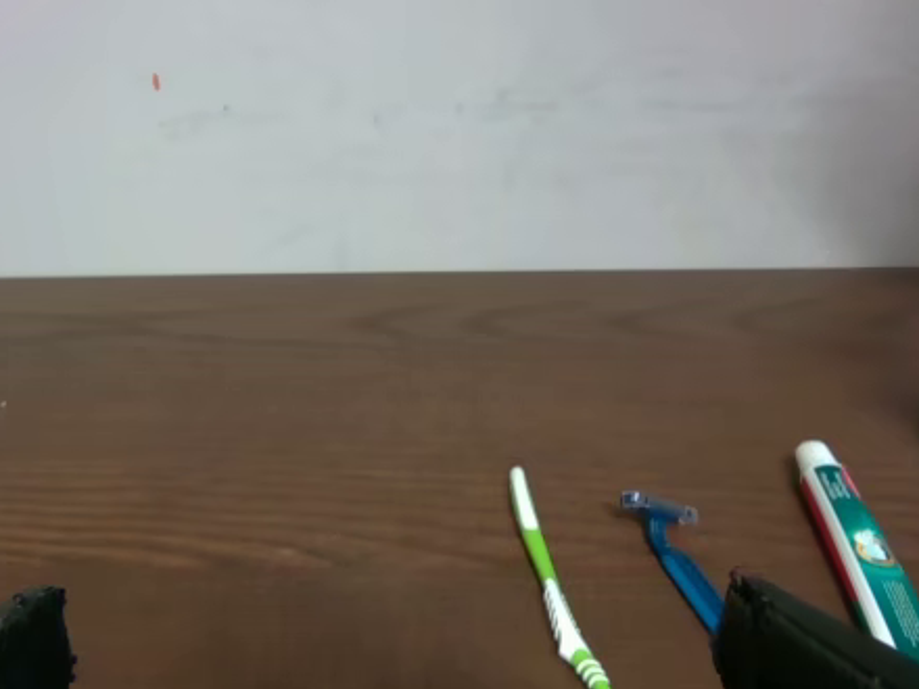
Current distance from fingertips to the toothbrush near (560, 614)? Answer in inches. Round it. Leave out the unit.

8

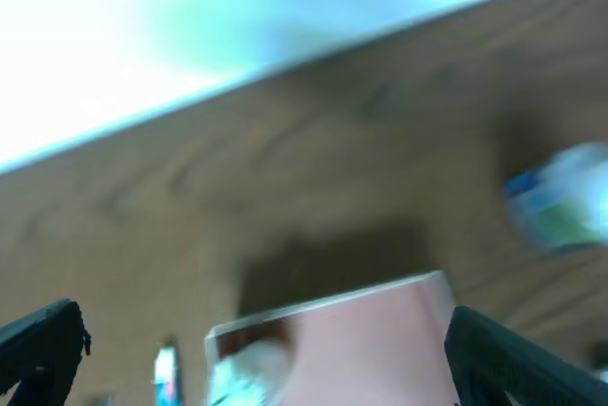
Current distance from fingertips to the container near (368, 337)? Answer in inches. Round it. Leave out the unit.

13

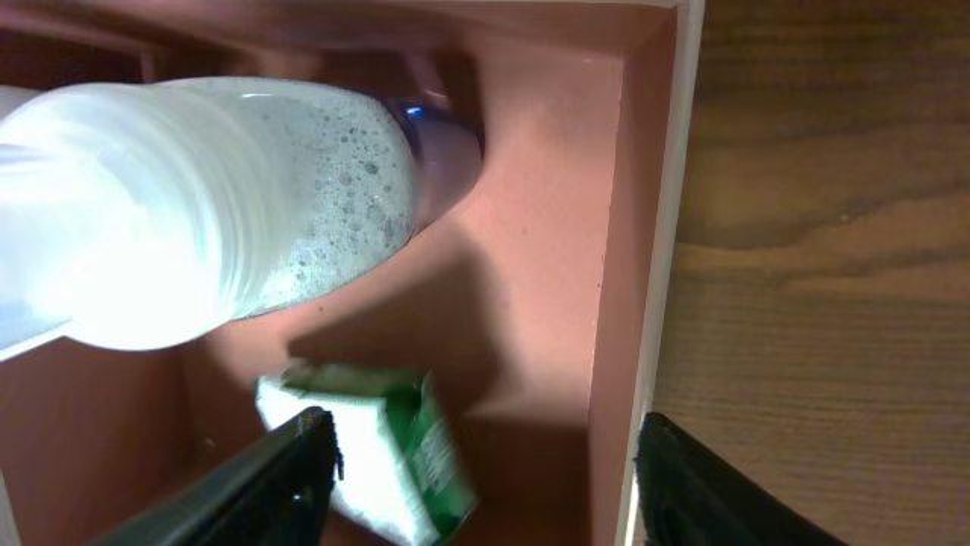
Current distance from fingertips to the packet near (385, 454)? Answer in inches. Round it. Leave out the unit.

4

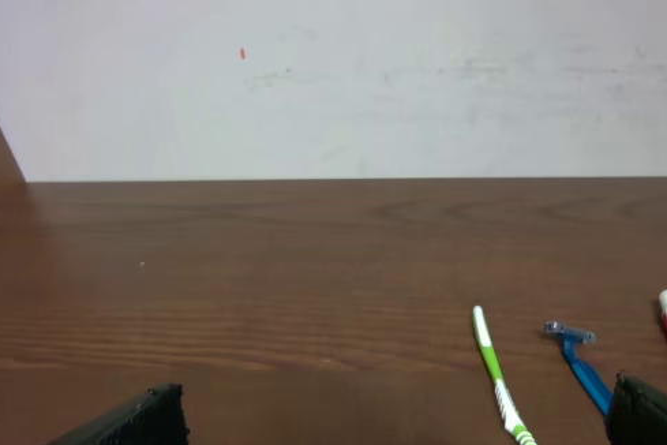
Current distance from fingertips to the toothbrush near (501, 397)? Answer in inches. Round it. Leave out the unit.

9

